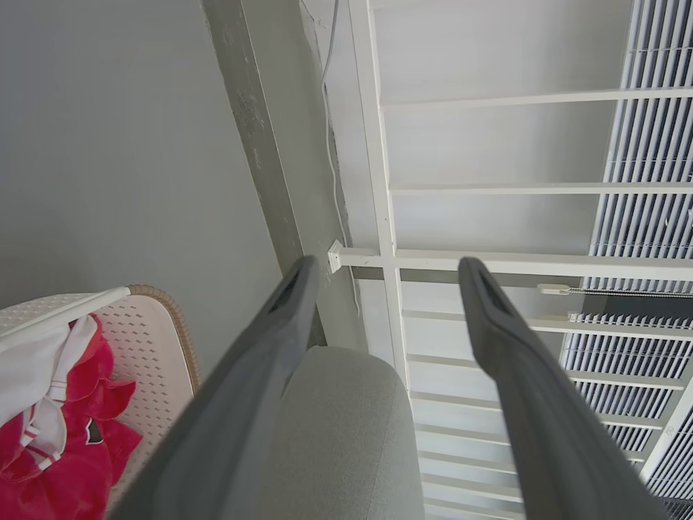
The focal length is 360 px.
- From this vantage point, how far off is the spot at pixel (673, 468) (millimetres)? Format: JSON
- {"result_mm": 1155}
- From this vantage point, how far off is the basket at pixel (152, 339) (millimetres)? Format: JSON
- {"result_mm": 437}
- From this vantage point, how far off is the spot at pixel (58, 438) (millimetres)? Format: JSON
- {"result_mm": 346}
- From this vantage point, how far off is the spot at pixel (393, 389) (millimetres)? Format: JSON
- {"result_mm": 713}
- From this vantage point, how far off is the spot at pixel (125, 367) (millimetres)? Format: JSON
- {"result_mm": 464}
